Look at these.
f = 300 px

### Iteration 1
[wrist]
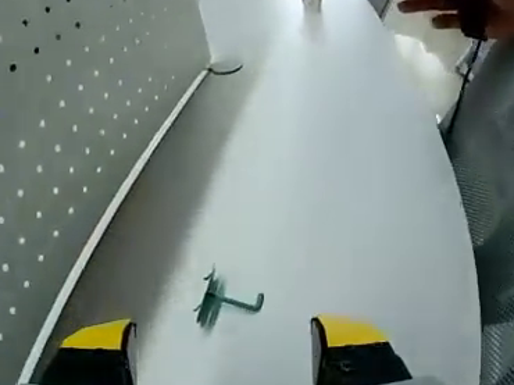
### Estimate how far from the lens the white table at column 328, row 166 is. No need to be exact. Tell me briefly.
About 29 cm.

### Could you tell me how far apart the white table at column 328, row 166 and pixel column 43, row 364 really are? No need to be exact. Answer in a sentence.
I get 33 cm.

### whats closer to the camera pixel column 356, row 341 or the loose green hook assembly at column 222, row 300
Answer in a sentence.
It's pixel column 356, row 341.


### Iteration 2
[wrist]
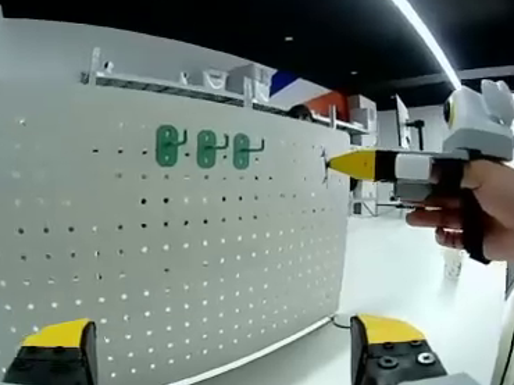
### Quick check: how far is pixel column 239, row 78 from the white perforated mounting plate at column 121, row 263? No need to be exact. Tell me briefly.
Somewhere around 294 cm.

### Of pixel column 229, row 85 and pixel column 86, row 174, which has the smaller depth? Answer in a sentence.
Pixel column 86, row 174 is closest.


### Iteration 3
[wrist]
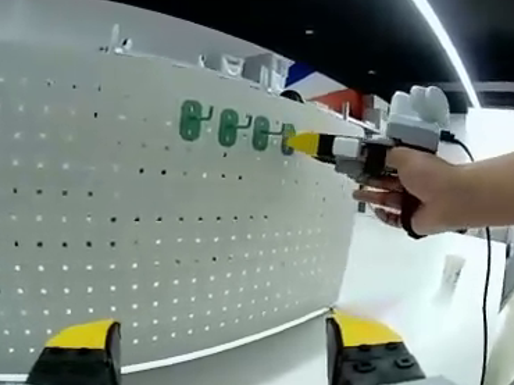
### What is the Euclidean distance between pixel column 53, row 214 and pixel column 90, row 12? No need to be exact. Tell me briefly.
Roughly 285 cm in a straight line.

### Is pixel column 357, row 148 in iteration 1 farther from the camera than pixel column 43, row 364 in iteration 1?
Yes

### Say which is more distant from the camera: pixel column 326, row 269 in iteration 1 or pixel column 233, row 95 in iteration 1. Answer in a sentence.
It would be pixel column 233, row 95 in iteration 1.

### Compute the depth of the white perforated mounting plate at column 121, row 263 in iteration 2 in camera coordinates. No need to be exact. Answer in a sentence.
The camera is 27 cm from the white perforated mounting plate at column 121, row 263 in iteration 2.

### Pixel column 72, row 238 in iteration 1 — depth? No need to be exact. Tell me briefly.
22 cm.

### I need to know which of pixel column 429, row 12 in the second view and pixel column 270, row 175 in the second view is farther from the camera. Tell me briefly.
Probably pixel column 429, row 12 in the second view.

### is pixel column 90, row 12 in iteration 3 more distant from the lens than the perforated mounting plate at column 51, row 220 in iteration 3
Yes

